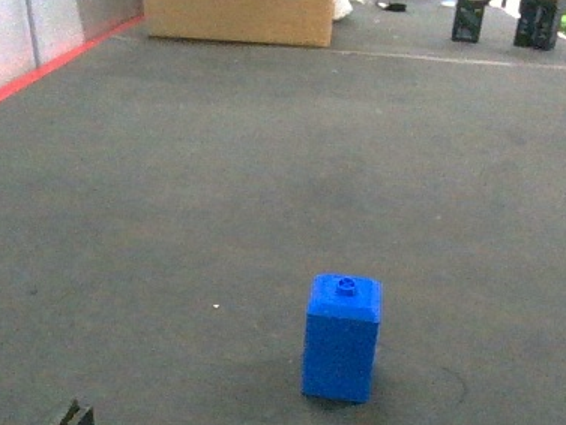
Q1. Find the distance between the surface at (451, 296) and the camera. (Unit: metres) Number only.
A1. 0.51

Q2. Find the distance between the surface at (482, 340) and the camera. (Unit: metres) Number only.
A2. 0.45

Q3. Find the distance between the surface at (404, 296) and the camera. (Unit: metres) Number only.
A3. 0.50

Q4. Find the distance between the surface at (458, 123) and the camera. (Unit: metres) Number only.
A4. 0.99

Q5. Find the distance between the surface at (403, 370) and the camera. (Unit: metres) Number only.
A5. 0.42

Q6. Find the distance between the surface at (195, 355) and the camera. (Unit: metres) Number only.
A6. 0.43

